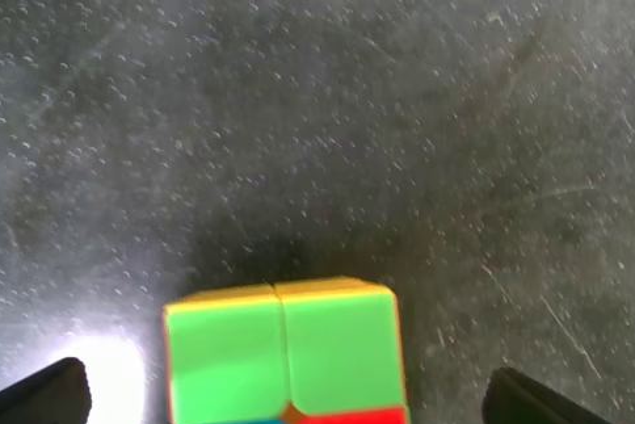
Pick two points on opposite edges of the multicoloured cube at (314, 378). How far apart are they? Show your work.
True span ≈ 5.0 cm
Edges: (168, 387), (402, 373)
Span in the image = √((402 − 168)² + (387 − 373)²) = 234 px
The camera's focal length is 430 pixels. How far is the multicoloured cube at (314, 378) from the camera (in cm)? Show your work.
Depth = focal length × true span ÷ span in the image = 430 × 5.0 ÷ 234 = 9.2 cm
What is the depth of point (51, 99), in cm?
14.4
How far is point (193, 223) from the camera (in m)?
0.144
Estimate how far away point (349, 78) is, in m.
0.151
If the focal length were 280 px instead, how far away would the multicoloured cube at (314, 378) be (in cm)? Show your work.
Depth = focal length × true span ÷ span in the image = 280 × 5.0 ÷ 234 = 6.0 cm
